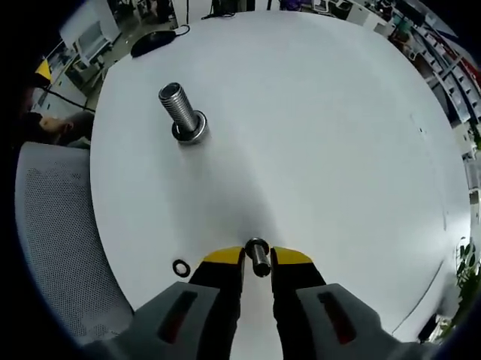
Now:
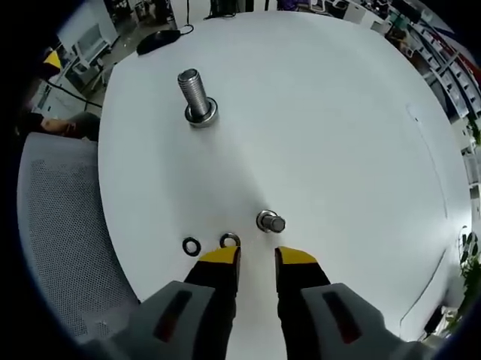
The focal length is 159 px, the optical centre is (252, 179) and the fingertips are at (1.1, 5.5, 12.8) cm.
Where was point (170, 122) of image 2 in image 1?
[160, 134]
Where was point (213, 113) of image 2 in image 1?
[203, 128]
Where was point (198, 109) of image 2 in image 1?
[186, 125]
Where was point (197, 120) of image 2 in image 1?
[185, 138]
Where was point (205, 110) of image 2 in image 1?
[193, 126]
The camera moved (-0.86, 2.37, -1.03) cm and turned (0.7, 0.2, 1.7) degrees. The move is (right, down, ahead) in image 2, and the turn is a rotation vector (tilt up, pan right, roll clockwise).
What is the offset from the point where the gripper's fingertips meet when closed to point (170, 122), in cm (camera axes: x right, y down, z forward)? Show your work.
Match in image 1: (160, 134)
Lens distortion: too large to triangulate
Estimated depth ≈ 16.5 cm
Right of the camera ≈ -9.9 cm
Down from the camera ≈ -6.8 cm
Offset = (right, down, depth) − fingertips = (-9.9, -6.8, 16.5) − (1.1, 5.5, 12.8) = (-11.0, -12.3, 3.7) cm
Between the fingers? no
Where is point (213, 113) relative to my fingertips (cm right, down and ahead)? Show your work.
Match in image 1: (203, 128)
Lens distortion: too large to triangulate
Estimated depth ≈ 14.9 cm
Right of the camera ≈ -3.9 cm
Down from the camera ≈ -6.7 cm
Offset = (right, down, depth) − fingertips = (-3.9, -6.7, 14.9) − (1.1, 5.5, 12.8) = (-5.0, -12.2, 2.1) cm
Between the fingers? no
